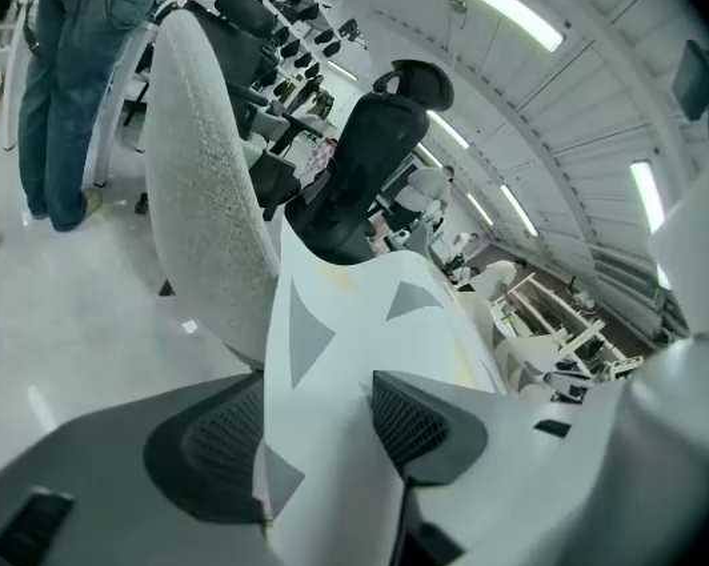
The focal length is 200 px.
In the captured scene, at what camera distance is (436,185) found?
234.8cm

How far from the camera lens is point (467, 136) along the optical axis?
3611 mm

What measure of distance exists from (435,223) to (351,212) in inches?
92.12

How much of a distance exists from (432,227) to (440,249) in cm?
33.2

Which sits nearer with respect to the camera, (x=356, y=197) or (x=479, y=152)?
(x=356, y=197)

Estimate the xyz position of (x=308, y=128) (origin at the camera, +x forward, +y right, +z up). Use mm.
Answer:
(815, -204, 761)

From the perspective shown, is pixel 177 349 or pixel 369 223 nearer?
pixel 177 349

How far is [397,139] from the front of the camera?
1.735ft

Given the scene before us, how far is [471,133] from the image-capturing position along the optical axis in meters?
3.39

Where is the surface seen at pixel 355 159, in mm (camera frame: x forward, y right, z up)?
(677, 13, 461)

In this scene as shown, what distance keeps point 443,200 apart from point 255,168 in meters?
2.49

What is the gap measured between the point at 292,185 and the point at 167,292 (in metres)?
0.72

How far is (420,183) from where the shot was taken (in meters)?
2.42

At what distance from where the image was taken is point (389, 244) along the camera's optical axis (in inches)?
30.64

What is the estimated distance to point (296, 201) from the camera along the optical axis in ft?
2.71

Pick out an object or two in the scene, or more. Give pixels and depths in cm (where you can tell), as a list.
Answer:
- black office chair (373, 161): 60.7 cm
- grey shell chair (208, 201)
- cloth (340, 334)

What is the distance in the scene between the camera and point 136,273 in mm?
518

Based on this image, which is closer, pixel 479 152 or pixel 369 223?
pixel 369 223
